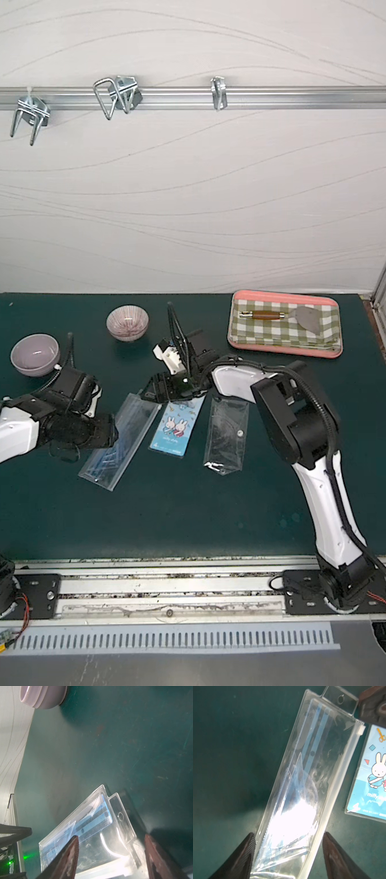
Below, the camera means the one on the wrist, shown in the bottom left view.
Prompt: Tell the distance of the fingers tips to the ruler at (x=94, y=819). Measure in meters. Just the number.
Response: 0.057

